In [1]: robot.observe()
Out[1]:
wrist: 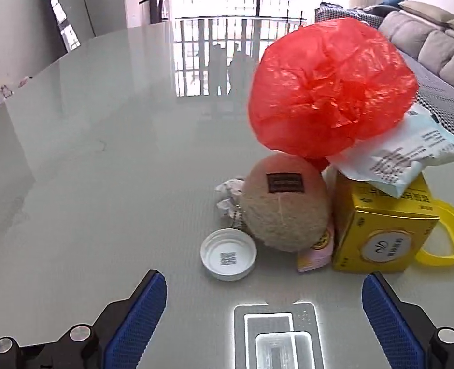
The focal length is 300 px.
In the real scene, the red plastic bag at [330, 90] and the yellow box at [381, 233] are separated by 10.1cm, point to point.
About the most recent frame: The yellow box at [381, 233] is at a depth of 18.0cm.
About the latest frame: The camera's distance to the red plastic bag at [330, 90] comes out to 16.3cm.
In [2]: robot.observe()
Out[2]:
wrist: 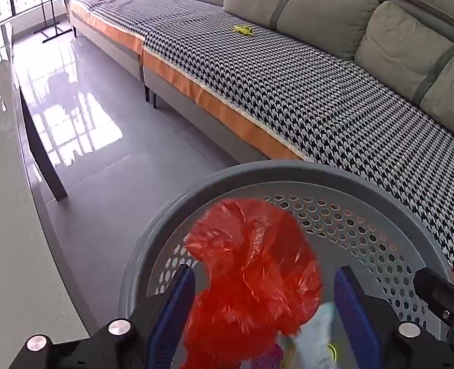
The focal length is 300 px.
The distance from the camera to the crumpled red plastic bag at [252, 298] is 13.5cm.
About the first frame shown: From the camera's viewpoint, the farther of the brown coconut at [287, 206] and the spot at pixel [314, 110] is the brown coconut at [287, 206].
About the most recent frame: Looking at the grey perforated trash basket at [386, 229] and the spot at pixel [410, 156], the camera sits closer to the grey perforated trash basket at [386, 229].
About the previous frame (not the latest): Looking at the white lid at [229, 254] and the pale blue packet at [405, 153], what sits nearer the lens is the pale blue packet.
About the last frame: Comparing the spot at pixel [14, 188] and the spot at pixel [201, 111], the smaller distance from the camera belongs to the spot at pixel [14, 188].
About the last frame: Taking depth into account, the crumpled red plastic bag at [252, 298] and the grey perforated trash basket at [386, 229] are 17.0cm apart.
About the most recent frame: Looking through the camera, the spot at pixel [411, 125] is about 78.0cm away.
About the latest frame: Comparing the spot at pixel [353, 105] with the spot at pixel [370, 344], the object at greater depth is the spot at pixel [353, 105].
